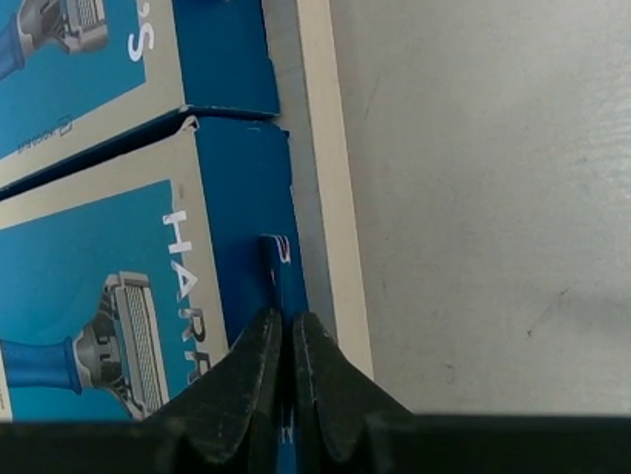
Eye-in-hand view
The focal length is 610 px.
quick check: the spot at (2, 199) or the spot at (614, 350) closer to cam?
The spot at (614, 350).
Please determine whether the spot at (584, 176) is closer to the camera than the spot at (457, 351). (yes/no)
Yes.
the depth at the spot at (357, 186) in centimeters?
Roughly 23 centimetres.
Which is nearer in depth, the spot at (316, 228) or the spot at (457, 403)?
The spot at (316, 228).
I need the actual distance from the spot at (2, 199) to the spot at (316, 228), not the on-screen one. (in centimeters)
Roughly 14 centimetres.
